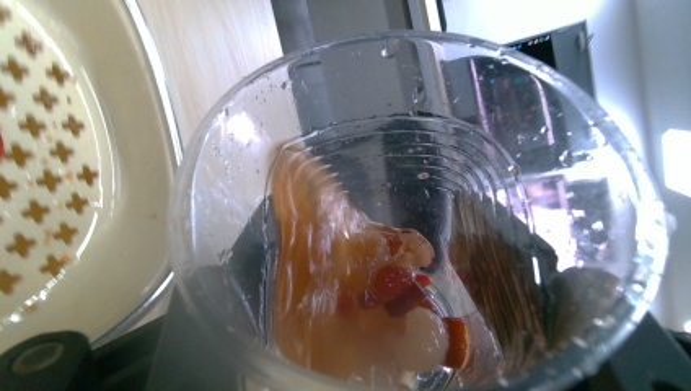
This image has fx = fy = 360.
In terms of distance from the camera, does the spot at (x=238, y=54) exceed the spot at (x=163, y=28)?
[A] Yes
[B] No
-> A
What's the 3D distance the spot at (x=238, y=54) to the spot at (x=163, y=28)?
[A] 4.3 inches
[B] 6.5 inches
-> A
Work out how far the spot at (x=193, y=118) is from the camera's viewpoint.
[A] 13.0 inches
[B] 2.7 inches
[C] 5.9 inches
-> A
